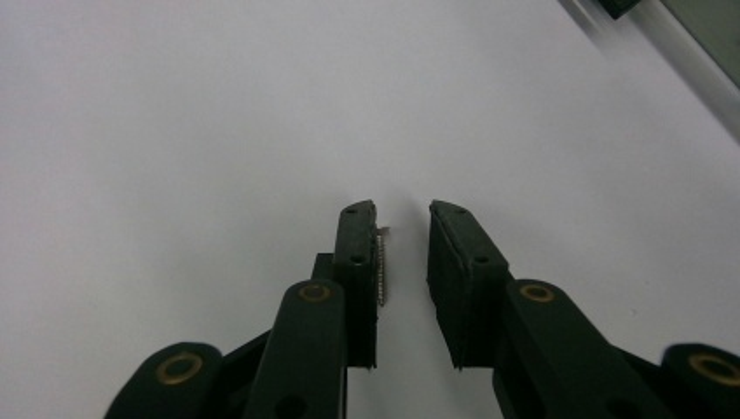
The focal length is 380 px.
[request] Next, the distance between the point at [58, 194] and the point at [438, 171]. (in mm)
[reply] 127
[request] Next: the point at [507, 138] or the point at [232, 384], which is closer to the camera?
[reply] point at [232, 384]
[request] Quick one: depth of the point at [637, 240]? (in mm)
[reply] 116
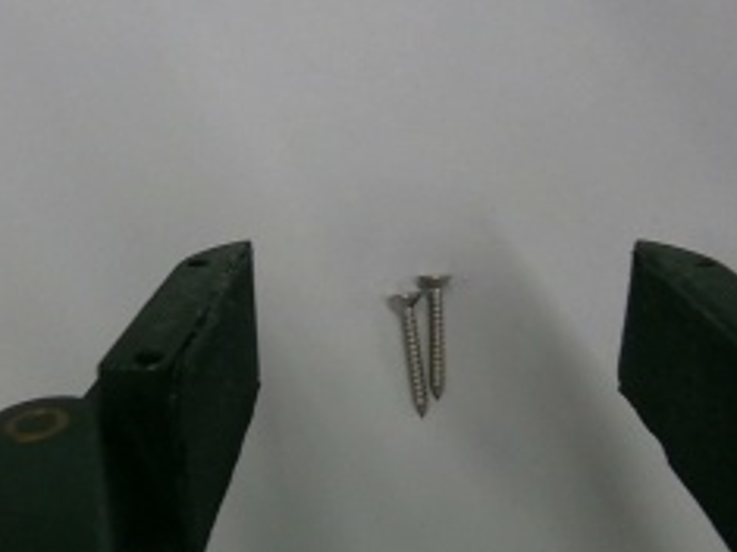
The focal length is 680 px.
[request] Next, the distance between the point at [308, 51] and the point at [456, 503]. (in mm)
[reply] 98
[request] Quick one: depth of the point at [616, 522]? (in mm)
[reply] 133
